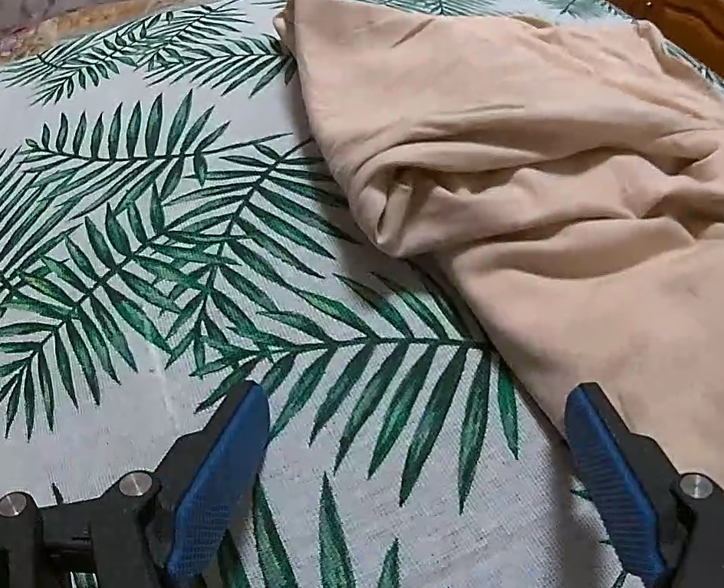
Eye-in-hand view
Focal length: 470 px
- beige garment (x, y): <581, 184>
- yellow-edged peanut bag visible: Nope.
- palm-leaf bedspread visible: Yep.
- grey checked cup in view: Nope.
